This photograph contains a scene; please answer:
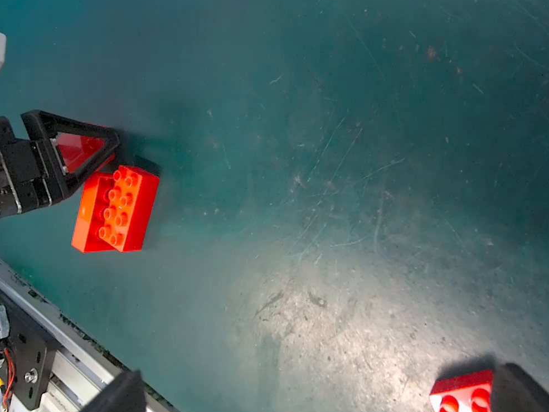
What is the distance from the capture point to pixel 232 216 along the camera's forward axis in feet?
0.954

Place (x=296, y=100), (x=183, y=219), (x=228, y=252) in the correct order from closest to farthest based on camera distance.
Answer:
(x=296, y=100) → (x=228, y=252) → (x=183, y=219)

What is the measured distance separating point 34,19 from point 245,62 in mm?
335

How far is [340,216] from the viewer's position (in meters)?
0.243

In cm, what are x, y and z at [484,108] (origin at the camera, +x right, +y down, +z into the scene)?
(11.7, -5.1, 19.9)

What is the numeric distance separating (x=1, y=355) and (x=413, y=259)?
0.438 meters

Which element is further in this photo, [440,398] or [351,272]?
[351,272]

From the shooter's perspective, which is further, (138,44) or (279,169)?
(138,44)

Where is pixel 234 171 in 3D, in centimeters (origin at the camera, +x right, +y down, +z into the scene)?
(-3.0, -2.5, 29.1)

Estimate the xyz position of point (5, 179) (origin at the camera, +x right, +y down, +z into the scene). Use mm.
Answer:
(-191, -19, 284)

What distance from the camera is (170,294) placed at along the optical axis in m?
0.323

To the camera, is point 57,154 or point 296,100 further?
point 57,154

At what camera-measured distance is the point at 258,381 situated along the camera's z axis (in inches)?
10.78

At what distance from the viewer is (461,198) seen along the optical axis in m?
0.204

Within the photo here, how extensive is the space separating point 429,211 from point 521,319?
0.225ft

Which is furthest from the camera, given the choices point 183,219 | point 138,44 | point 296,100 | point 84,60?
point 84,60

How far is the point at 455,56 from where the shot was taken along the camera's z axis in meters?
0.207

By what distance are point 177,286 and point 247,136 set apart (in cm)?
12.9

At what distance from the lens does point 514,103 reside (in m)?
0.191

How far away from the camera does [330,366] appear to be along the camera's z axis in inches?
9.65

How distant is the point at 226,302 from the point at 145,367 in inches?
4.10

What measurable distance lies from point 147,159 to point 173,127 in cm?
3.9

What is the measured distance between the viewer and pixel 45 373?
0.401m
